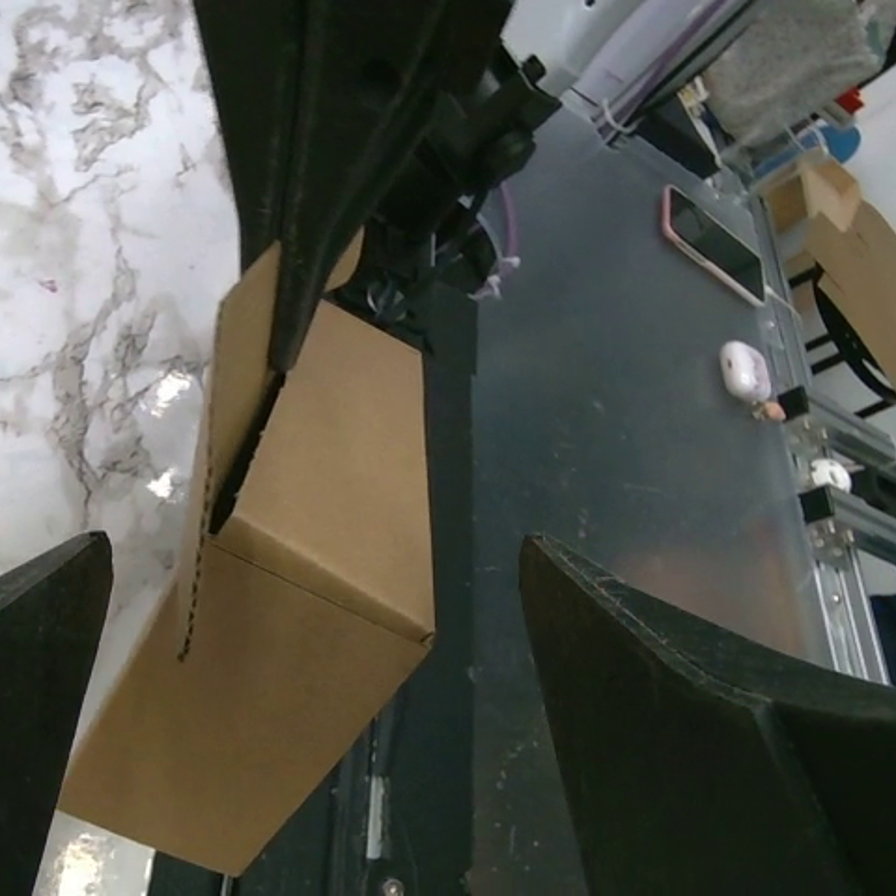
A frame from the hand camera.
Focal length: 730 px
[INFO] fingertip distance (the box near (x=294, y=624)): 16 mm
